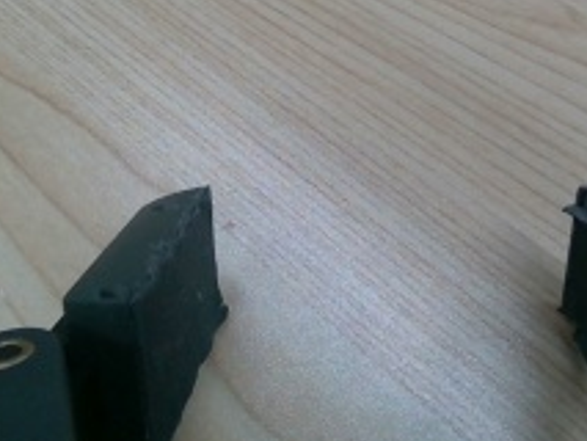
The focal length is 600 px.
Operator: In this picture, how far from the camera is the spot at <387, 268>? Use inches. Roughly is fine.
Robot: 4 inches.
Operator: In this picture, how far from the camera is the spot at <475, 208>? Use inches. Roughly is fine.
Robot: 5 inches.
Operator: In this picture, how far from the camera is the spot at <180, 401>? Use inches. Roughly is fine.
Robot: 3 inches.
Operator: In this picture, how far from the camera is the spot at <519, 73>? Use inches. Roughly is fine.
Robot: 5 inches.
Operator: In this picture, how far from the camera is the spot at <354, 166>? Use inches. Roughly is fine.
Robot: 5 inches.
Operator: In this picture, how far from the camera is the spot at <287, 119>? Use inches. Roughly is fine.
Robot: 5 inches.
